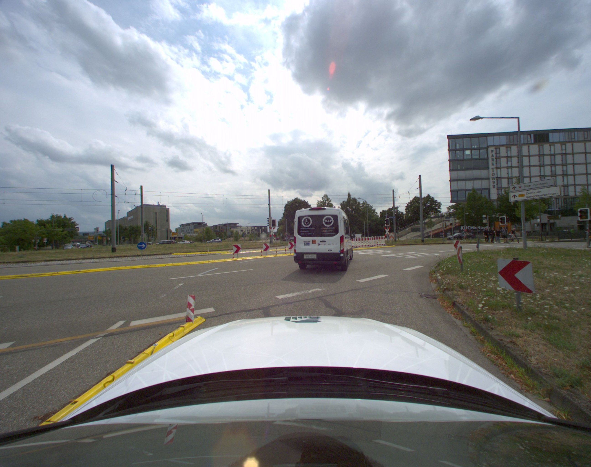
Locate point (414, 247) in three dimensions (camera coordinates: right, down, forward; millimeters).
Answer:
(10929, 1443, 21061)

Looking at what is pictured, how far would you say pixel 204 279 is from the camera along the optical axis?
7.46 meters

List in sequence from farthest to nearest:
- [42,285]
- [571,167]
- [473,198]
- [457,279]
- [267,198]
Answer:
[571,167], [473,198], [267,198], [42,285], [457,279]

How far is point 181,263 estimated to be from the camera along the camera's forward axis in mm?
11386

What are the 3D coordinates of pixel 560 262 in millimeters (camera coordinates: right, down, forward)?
(10870, 1255, 9220)

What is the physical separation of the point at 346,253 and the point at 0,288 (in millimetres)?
11284

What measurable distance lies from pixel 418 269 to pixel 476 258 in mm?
4022

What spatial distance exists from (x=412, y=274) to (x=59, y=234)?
95667 millimetres

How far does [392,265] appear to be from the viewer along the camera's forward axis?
9.96m

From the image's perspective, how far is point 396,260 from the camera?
1147cm

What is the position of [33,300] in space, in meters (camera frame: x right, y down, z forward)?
(-6.39, 1.62, 5.32)

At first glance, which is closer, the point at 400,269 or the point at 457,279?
the point at 457,279

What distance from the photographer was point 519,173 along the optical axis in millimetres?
61571

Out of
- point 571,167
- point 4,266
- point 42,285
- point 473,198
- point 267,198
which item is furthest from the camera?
point 571,167

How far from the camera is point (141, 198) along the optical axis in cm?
3036

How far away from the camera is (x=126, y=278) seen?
7.88 metres

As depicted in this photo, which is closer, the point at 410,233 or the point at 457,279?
the point at 457,279

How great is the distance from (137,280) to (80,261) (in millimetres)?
9502

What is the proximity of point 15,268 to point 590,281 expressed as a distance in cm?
2278

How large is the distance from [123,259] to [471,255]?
20425 millimetres

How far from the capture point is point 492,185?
204 feet

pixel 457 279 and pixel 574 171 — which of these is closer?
pixel 457 279

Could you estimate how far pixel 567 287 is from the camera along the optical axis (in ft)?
16.4
